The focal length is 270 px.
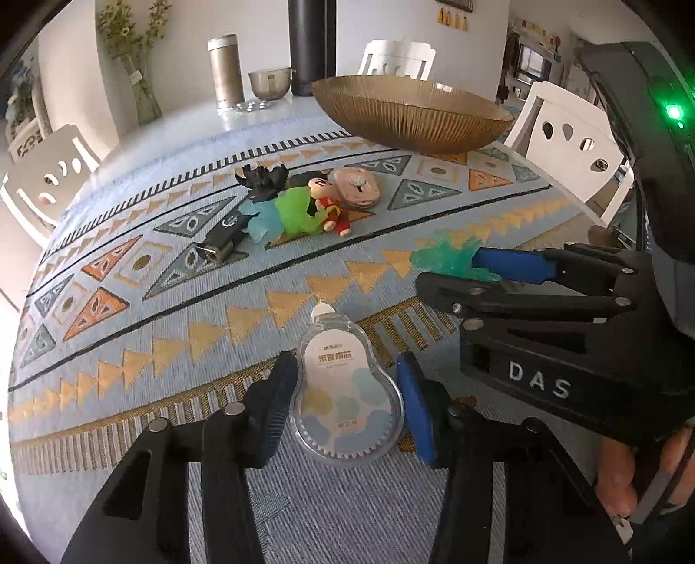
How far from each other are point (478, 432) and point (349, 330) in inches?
2.71

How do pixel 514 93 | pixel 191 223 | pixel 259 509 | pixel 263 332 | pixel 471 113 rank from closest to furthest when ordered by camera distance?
pixel 259 509 < pixel 263 332 < pixel 191 223 < pixel 471 113 < pixel 514 93

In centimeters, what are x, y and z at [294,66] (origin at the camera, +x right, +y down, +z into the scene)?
(-11.8, -52.5, 45.6)

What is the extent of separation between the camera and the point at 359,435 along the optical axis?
0.093 metres

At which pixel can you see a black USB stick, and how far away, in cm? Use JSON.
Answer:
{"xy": [223, 236], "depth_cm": 16.8}

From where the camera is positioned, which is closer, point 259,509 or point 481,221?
point 259,509

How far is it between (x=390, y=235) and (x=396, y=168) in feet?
0.373

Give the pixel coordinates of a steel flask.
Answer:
(226, 72)

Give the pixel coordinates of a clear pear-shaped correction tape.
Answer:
(345, 398)

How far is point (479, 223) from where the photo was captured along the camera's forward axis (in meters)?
0.199

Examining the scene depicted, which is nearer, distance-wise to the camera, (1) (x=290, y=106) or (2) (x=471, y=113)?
(2) (x=471, y=113)

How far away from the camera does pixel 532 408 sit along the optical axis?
4.21 inches

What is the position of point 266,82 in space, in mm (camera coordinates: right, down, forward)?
(-176, -467, 447)

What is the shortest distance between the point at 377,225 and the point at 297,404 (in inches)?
5.52

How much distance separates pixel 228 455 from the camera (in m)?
0.054

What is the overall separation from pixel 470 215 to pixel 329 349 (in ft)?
0.568

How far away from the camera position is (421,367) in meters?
0.126

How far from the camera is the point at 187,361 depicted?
4.92 inches

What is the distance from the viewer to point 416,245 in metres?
0.180

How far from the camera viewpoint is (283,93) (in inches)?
19.48
